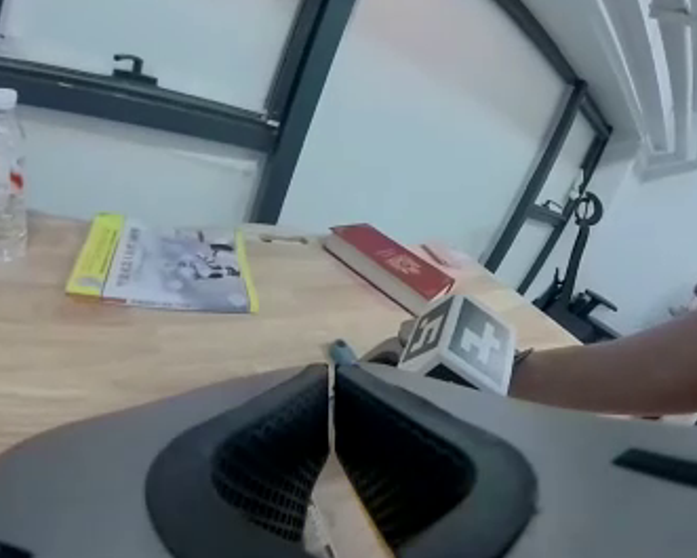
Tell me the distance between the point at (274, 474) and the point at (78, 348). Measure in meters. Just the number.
0.344

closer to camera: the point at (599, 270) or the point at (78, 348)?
point at (78, 348)

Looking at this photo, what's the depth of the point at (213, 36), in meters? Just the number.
0.656

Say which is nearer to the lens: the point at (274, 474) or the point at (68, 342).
point at (274, 474)

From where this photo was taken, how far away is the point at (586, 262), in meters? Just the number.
2.968

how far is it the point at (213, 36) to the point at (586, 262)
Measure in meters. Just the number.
3.723

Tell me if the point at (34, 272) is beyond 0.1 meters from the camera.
yep

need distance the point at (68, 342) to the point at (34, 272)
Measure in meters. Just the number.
0.137

